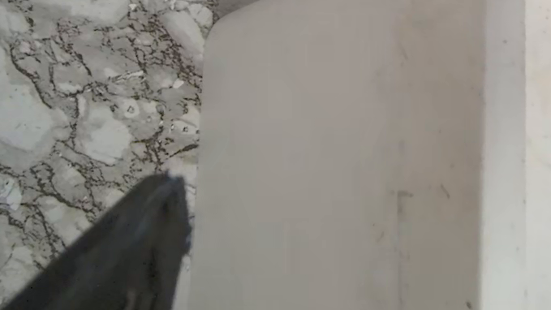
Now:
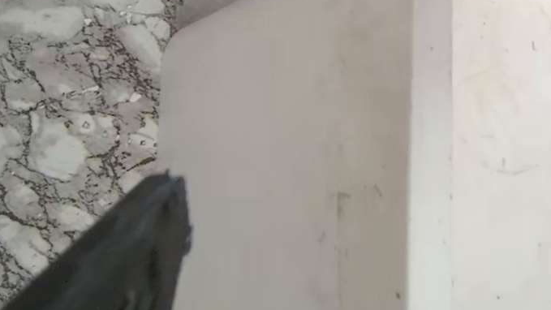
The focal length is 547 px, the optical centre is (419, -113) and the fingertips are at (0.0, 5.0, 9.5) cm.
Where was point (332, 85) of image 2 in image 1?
[391, 78]
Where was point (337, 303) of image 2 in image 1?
[397, 308]
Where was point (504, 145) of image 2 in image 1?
out of view
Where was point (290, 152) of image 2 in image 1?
[343, 146]
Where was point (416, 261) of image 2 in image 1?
[489, 269]
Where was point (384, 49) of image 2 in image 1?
[450, 42]
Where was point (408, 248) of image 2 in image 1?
[481, 255]
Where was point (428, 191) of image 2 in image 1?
[502, 194]
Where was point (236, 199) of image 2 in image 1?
[284, 192]
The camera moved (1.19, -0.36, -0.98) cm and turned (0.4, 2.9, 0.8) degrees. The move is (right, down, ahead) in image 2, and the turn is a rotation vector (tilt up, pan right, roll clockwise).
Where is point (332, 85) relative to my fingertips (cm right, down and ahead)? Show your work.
Same point in image 1: (391, 78)
Lens distortion: small
Without the rotation = (391, 78) rotated by (-0.4, -2.9, -0.8) degrees = (366, 84)
Shift in x = 366 - 332 = 34 px
Pixels from centre = 366 - 419 = -53 px
Depth = (focal length × move right - pixels from centre × move ahead) / shift = (547 × 1.19 - (-53) × (-0.98)) / 34 = (650.93 - 51.94) / 34 = 598.99 / 34 = 17.6 cm
Right of the camera ≈ -2.8 cm
Down from the camera ≈ 5.9 cm
From the fingertips = (right, down, depth) - fingertips = (-2.8, 5.9, 17.6) - (0.0, 5.0, 9.5) = (-2.8, 0.9, 8.1) cm
Between the fingers? no
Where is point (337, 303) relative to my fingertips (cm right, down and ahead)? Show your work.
Same point in image 1: (397, 308)
Lens distortion: small
Without the rotation = (397, 308) rotated by (-0.4, -2.9, -0.8) degrees = (375, 316)
Shift in x = 375 - 337 = 38 px
Pixels from centre = 375 - 419 = -44 px
Depth = (focal length × move right - pixels from centre × move ahead) / shift = (547 × 1.19 - (-44) × (-0.98)) / 38 = (650.93 - 43.12) / 38 = 607.81 / 38 = 16.0 cm
Right of the camera ≈ -2.4 cm
Down from the camera ≈ 11.4 cm
From the fingertips = (right, down, depth) - fingertips = (-2.4, 11.4, 16.0) - (0.0, 5.0, 9.5) = (-2.4, 6.4, 6.5) cm
Between the fingers? no
